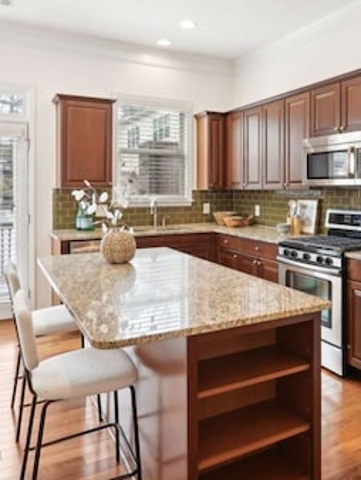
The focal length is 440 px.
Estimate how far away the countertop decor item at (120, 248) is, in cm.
275.2
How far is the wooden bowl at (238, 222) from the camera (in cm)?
519.1
